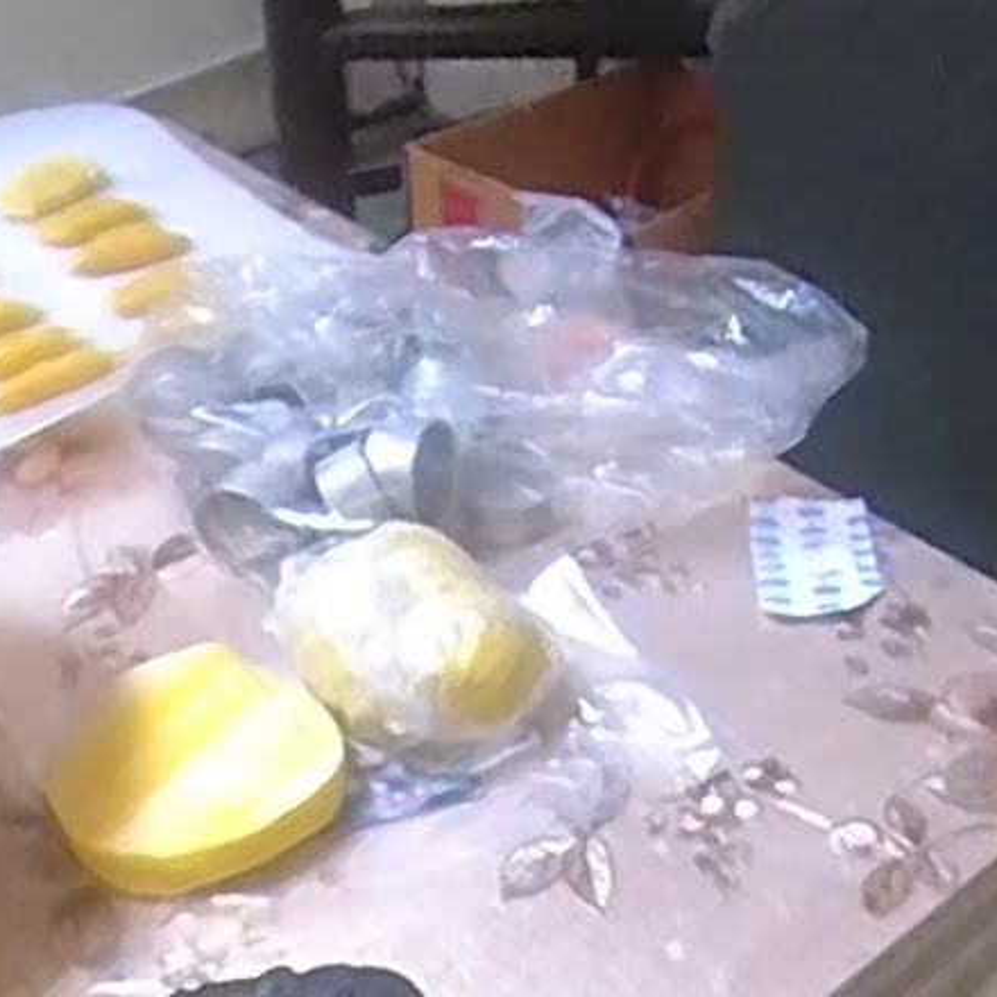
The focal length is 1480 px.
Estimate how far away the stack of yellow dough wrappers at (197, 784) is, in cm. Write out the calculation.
Edge pixels: (52, 770), (347, 768)
Actual size ≈ 9.6 cm
Size in the image = √((347 − 52)² + (770 − 768)²) = 295 px
Distance from the camera = focal length × actual size ÷ size in the image = 1480 × 9.6 ÷ 295 = 48.2 cm
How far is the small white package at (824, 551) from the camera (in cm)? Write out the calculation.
Edge pixels: (750, 557), (878, 558)
Actual size ≈ 5.0 cm
Size in the image = √((878 − 750)² + (558 − 557)²) = 128 px
Distance from the camera = focal length × actual size ÷ size in the image = 1480 × 5.0 ÷ 128 = 57.8 cm
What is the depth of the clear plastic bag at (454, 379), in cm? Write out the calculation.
Edge pixels: (146, 435), (868, 332)
Actual size ≈ 31.0 cm
Size in the image = √((868 − 146)² + (435 − 332)²) = 729 px
Distance from the camera = focal length × actual size ÷ size in the image = 1480 × 31.0 ÷ 729 = 62.9 cm
